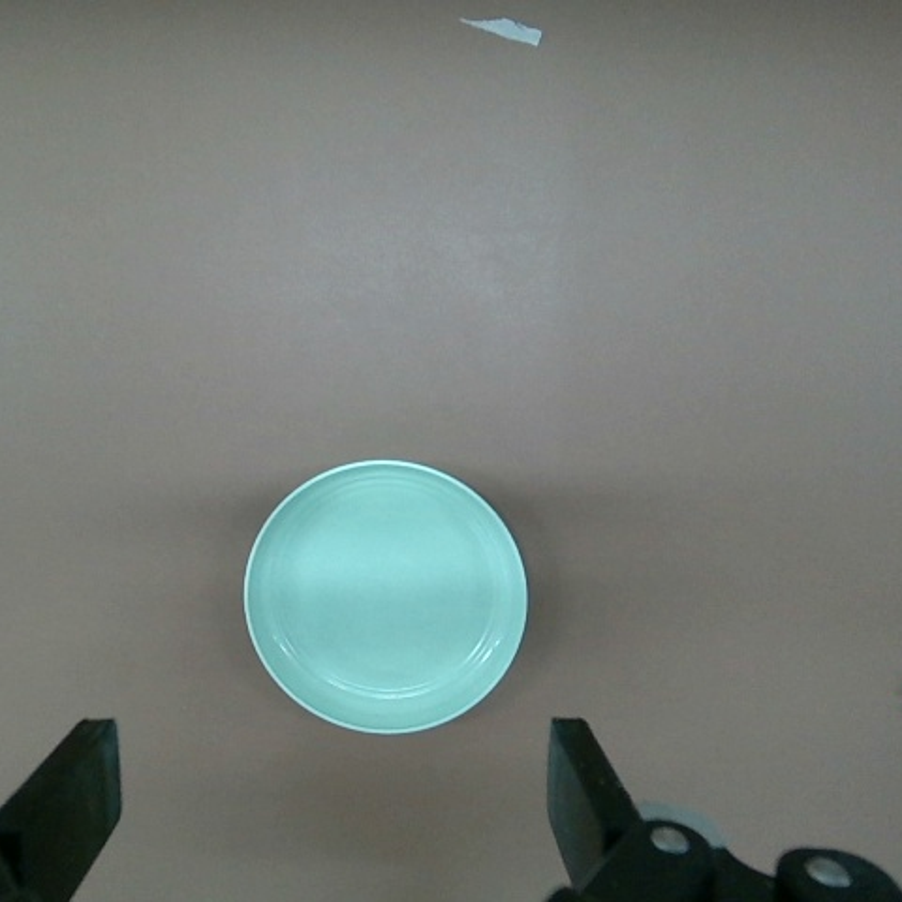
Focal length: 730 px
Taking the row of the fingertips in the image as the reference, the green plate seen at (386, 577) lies above it.
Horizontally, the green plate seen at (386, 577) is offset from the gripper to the right.
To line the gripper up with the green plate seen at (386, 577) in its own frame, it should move 1.3 cm to the right and 5.4 cm down.
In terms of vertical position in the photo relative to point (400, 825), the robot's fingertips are further up.
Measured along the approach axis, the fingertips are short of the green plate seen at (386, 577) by 35.5 cm.
